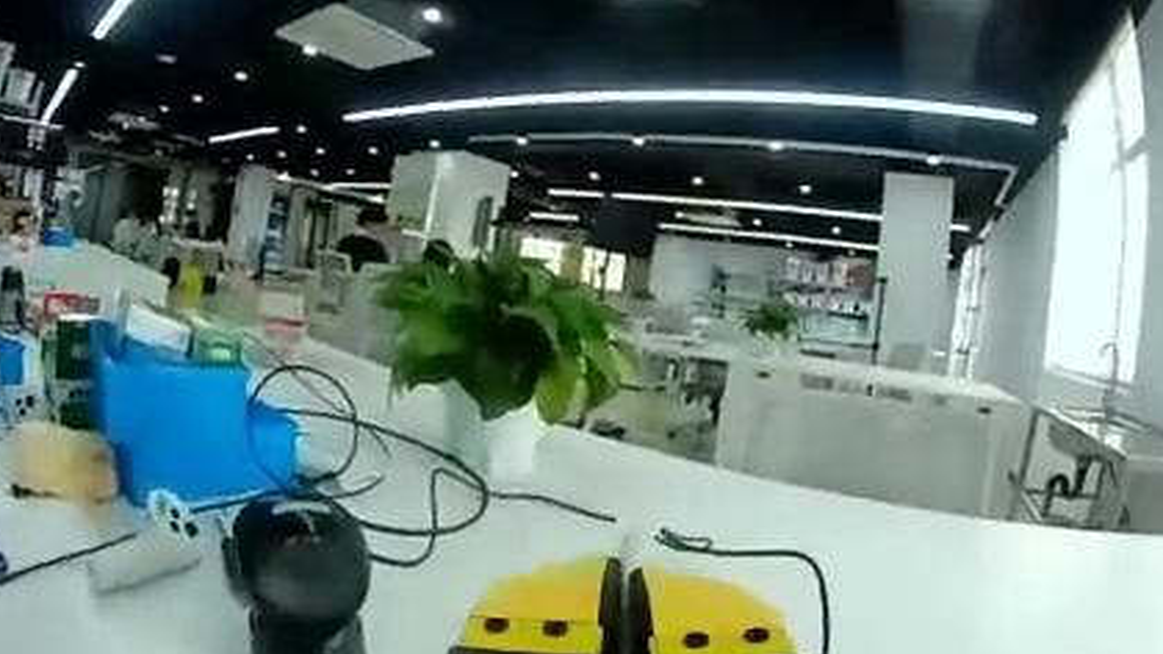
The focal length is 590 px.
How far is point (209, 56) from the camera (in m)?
4.06
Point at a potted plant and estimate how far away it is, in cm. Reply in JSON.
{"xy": [519, 347], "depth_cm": 71.2}
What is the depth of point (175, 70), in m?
4.29
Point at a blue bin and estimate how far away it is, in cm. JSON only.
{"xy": [186, 428], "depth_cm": 41.3}
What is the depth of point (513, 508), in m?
0.66
